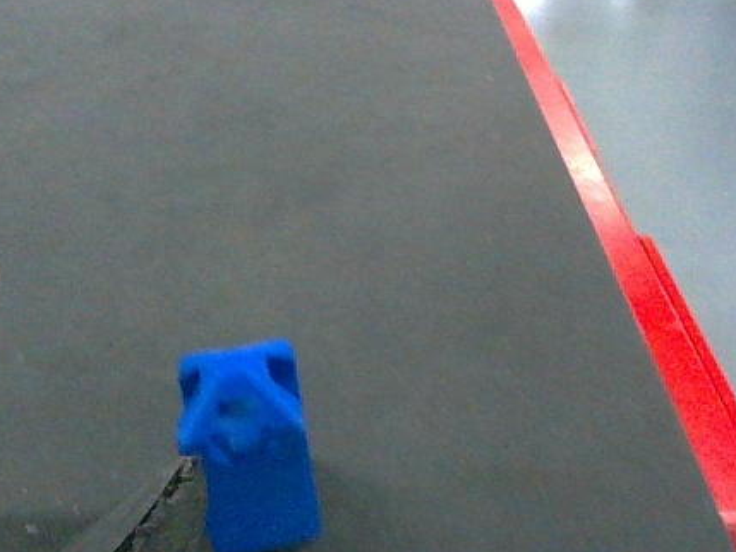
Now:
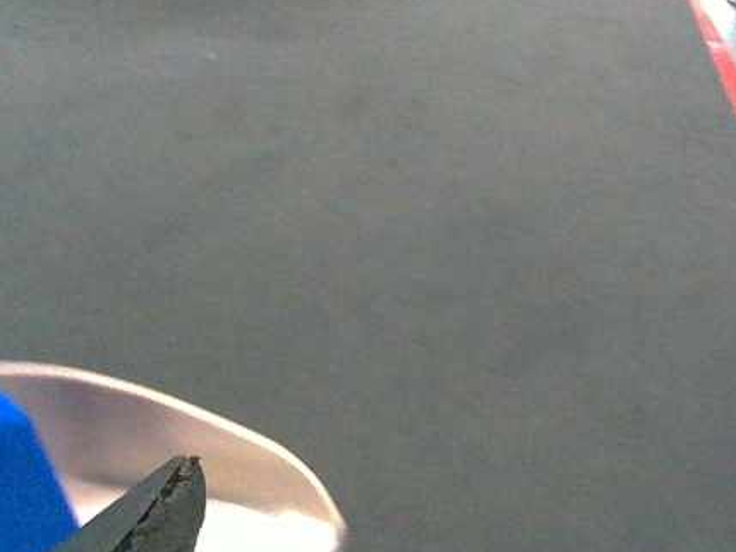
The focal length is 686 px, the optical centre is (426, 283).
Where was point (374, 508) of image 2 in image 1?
[107, 347]
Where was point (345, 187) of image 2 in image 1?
[101, 100]
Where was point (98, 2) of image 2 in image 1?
out of view
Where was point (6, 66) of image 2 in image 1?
out of view
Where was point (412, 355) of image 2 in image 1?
[159, 224]
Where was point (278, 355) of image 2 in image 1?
[15, 242]
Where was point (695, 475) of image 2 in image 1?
[429, 278]
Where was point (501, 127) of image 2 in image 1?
[268, 38]
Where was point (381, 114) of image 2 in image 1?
[145, 38]
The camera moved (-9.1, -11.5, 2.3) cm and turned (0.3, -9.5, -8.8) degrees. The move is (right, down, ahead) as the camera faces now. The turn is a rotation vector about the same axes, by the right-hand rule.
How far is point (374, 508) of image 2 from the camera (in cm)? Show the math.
In image 1: (107, 347)
Lens distortion: small
Corrected for the turn = (107, 347) rotated by (-0.3, 9.5, 8.8) degrees = (230, 308)
Parallax in y = 308 - 508 = -200 px
Pixels from centre = 308 - 283 = 25 px
Depth = (focal length · move down - pixels from centre · move ahead) / parallax = (686 · (-11.5) - 25 · 2.3) / (-200) = (-7889 - 57.5) / (-200) = -7946.5 / (-200) = 39.7 cm
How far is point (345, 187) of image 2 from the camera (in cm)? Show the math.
In image 1: (101, 100)
Lens distortion: small
Corrected for the turn = (101, 100) rotated by (-0.3, 9.5, 8.8) degrees = (260, 78)
Parallax in y = 78 - 187 = -109 px
Pixels from centre = 78 - 283 = -205 px
Depth = (focal length · move down - pixels from centre · move ahead) / parallax = (686 · (-11.5) - (-205) · 2.3) / (-109) = (-7889 - (-471.5)) / (-109) = -7417.5 / (-109) = 68.1 cm
